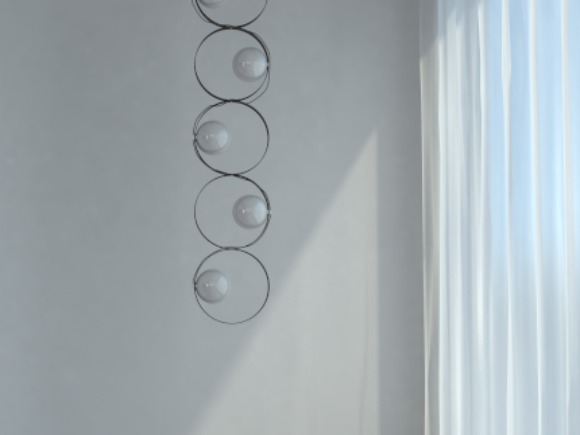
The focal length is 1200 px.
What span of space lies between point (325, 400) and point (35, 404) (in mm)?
1468

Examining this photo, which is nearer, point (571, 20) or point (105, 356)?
point (571, 20)

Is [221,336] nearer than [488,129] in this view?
No

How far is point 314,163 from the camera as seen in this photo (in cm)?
620

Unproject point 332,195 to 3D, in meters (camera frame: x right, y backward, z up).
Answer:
(0.21, -6.19, 0.11)

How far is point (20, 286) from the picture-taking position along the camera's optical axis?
19.5 feet

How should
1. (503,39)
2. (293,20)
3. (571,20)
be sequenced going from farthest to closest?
(293,20) > (503,39) > (571,20)

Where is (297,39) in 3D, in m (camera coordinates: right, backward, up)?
(0.03, -6.25, 0.92)

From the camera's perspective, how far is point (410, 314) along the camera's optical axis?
619 centimetres

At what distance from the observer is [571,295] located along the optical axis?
398 centimetres

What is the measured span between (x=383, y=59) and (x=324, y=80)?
0.33 metres

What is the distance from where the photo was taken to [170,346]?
6.01 m

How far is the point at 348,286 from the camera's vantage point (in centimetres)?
616

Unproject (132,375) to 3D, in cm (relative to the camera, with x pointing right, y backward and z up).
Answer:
(-79, -597, -80)

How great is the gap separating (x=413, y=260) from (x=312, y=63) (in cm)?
114

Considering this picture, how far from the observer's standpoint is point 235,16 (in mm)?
6213

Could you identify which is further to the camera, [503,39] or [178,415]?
[178,415]

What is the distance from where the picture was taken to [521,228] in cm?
460

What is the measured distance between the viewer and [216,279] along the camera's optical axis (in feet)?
17.5

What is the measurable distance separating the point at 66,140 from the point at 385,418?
2152 mm

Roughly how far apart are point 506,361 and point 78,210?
2343mm

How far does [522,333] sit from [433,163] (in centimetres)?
152

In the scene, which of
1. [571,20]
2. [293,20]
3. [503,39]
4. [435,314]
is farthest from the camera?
[293,20]
